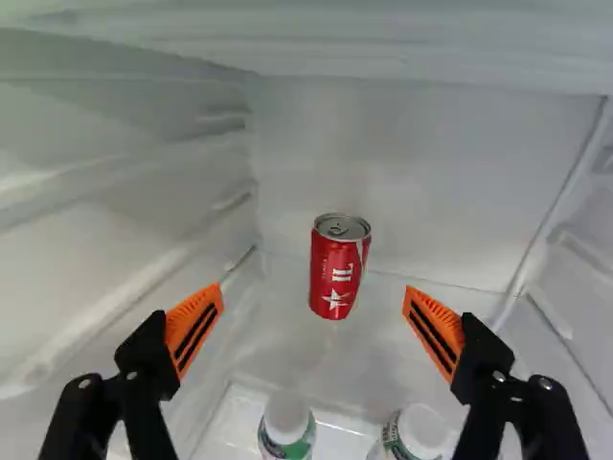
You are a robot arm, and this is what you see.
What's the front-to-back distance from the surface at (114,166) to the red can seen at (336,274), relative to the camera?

7.2 cm

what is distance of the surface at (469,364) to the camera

10.8 cm

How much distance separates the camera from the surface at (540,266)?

27.7 cm

